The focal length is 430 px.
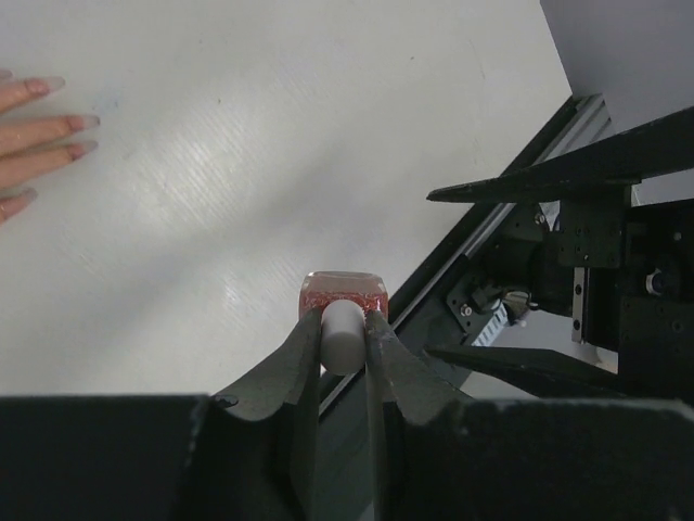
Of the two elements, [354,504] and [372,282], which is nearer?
[372,282]

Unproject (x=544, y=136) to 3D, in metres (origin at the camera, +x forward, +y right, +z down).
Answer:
(0.574, 0.265, -0.178)

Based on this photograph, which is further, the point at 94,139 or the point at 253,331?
the point at 253,331

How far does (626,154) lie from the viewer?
0.577ft

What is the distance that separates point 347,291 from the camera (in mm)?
169

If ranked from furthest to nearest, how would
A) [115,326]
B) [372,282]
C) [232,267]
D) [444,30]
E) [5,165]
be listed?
[444,30]
[232,267]
[115,326]
[5,165]
[372,282]

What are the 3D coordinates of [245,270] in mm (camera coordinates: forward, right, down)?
(384, -94, 3)

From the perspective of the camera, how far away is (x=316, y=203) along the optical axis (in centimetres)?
41.0

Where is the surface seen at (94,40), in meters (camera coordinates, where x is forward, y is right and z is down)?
(0.302, -0.183, -0.162)

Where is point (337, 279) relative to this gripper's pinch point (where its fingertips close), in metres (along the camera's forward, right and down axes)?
(0.030, -0.003, -0.012)

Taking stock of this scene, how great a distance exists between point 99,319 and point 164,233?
83 mm

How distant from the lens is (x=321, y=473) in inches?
17.82

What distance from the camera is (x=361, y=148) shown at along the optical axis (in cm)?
42.7

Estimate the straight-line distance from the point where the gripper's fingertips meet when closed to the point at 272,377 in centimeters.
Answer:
6.5

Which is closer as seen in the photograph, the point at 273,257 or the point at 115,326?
the point at 115,326

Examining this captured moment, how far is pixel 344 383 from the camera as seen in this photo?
460 millimetres

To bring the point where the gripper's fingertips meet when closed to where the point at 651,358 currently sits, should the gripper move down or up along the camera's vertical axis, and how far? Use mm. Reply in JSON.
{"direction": "down", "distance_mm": 22}

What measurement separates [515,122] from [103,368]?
0.524m

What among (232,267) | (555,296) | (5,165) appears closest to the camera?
(5,165)

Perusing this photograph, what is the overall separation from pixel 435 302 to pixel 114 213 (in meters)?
0.342

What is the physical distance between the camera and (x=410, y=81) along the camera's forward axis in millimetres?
446

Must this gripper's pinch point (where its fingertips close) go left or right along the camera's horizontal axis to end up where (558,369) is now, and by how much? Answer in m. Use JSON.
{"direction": "right", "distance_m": 0.102}

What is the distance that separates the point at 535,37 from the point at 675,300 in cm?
47.7

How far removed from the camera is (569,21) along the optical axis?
1.870 ft

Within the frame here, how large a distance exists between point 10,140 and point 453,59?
41.8 centimetres

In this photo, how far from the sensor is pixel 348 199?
0.428 metres

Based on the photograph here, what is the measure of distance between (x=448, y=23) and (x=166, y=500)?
0.528 m
